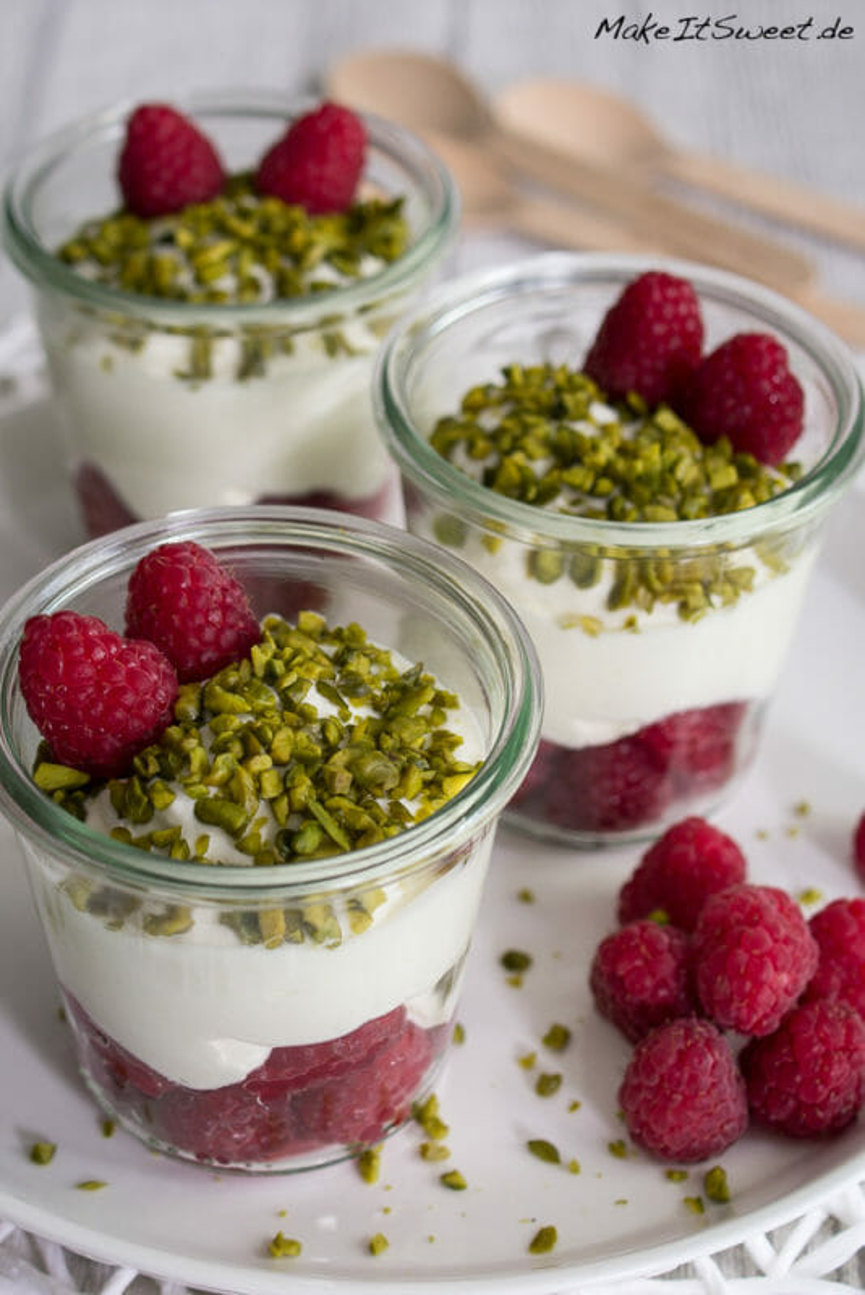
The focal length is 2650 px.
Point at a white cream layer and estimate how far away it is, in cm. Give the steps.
Location: (259, 986)
Edge pixels: (78, 999), (464, 954)
Size in the image = √((464 - 78)² + (999 - 954)²) = 389 px
Physical size ≈ 6.0 cm
Distance = focal length · physical size / size in the image = 2650 · 6.0 / 389 = 40.9 cm
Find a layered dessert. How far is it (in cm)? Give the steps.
Location: (271, 819)
Edge pixels: (188, 543), (305, 1164)
Size in the image = √((305 - 188)² + (1164 - 543)²) = 632 px
Physical size ≈ 9.8 cm
Distance = focal length · physical size / size in the image = 2650 · 9.8 / 632 = 41.1 cm
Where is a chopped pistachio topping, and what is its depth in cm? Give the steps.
Location: (284, 774)
Edge pixels: (67, 891), (443, 690)
Size in the image = √((443 - 67)² + (891 - 690)²) = 426 px
Physical size ≈ 6.6 cm
Distance = focal length · physical size / size in the image = 2650 · 6.6 / 426 = 41.1 cm
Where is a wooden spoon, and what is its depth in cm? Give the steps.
Location: (553, 167)
Edge pixels: (334, 65), (805, 284)
Size in the image = √((805 - 334)² + (284 - 65)²) = 519 px
Physical size ≈ 13.9 cm
Distance = focal length · physical size / size in the image = 2650 · 13.9 / 519 = 71.0 cm
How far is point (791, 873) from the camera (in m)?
0.503
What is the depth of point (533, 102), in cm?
76.2
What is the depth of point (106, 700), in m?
0.403
